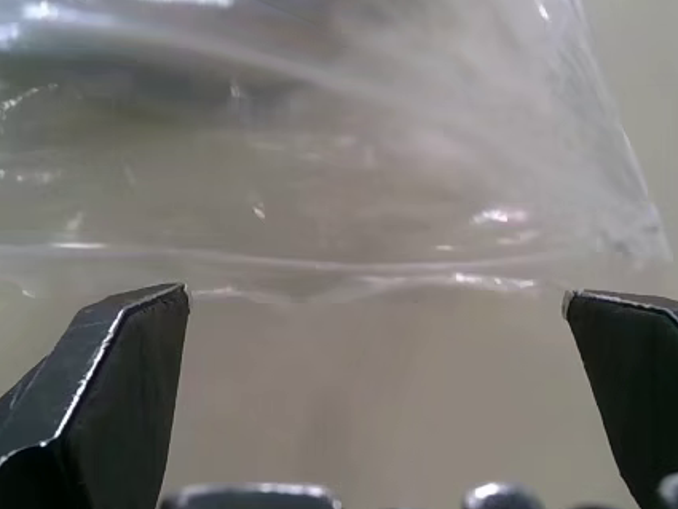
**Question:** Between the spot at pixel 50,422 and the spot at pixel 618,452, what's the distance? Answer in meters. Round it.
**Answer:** 0.07

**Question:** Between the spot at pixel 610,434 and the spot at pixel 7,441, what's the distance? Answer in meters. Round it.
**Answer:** 0.08

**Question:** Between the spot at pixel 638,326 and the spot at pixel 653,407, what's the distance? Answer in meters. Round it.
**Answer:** 0.01

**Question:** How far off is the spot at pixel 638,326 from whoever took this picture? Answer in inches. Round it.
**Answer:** 3

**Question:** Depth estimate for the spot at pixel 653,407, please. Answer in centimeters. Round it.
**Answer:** 8

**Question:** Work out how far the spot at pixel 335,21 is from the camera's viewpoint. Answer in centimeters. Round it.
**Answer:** 19

